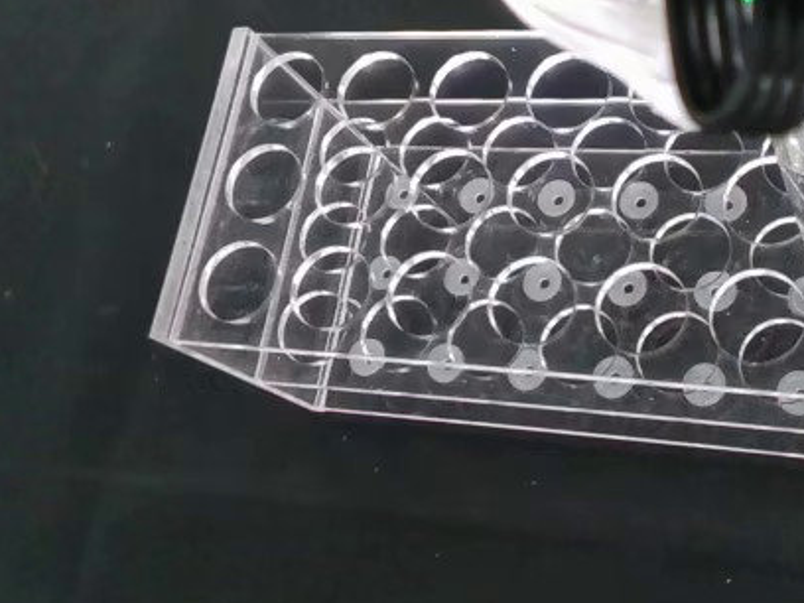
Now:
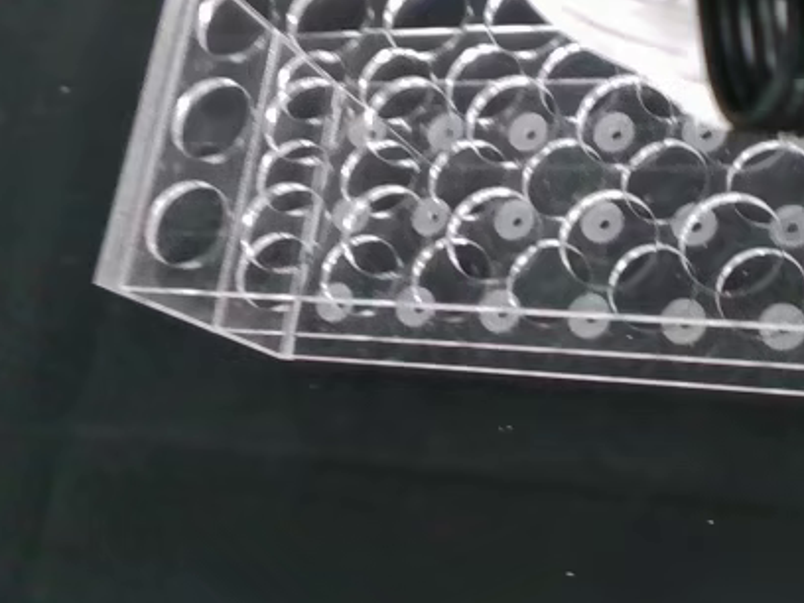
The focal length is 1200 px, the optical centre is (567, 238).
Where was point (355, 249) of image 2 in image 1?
[394, 308]
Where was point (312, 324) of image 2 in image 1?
[345, 378]
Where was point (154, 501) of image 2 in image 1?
[187, 546]
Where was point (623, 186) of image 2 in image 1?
[650, 254]
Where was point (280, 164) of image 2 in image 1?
[324, 225]
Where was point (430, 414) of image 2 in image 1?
[458, 469]
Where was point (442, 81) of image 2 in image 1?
[478, 149]
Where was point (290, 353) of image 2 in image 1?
[323, 406]
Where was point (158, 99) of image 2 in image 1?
[212, 162]
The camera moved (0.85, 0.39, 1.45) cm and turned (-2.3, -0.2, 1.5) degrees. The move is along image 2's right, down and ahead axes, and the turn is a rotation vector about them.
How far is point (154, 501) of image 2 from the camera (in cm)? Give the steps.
In image 1: (187, 546)
Lens distortion: small
With the camera's turn undone = (187, 546) rotated by (2.3, 0.2, -1.5) degrees = (203, 504)
Disparity in x = 203 − 154 = 49 px
Pixels from centre = 203 − 567 = -364 px
Depth = (focal length × move right − pixels from centre × move ahead) ÷ disparity = (1200 × 0.85 − (-364) × 1.45) ÷ 49 = (1020 − (-527.8)) ÷ 49 = 1547.8 ÷ 49 = 31.6 cm
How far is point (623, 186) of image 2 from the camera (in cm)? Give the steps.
In image 1: (650, 254)
Lens distortion: small
With the camera's turn undone = (650, 254) rotated by (2.3, 0.2, -1.5) degrees = (654, 204)
Disparity in x = 654 − 623 = 31 px
Pixels from centre = 654 − 567 = 87 px
Depth = (focal length × move right − pixels from centre × move ahead) ÷ disparity = (1200 × 0.85 − 87 × 1.45) ÷ 31 = (1020 − 126.15) ÷ 31 = 893.85 ÷ 31 = 28.8 cm
